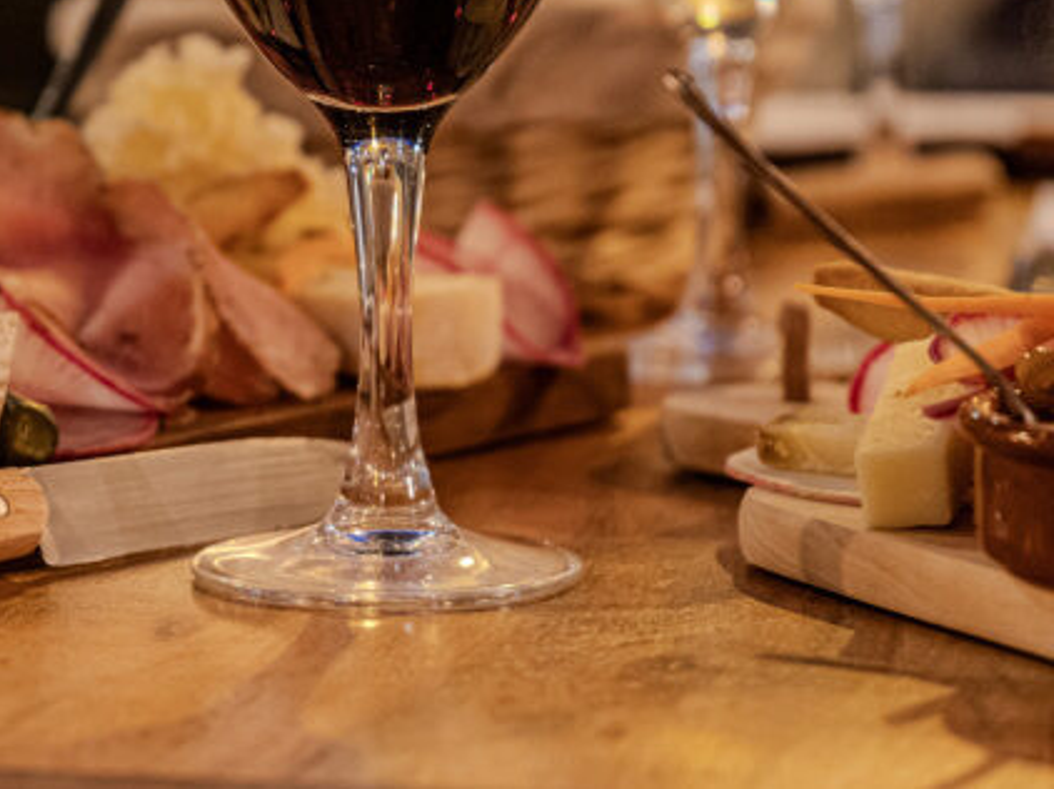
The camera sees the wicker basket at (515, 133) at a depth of one hundred six centimetres.
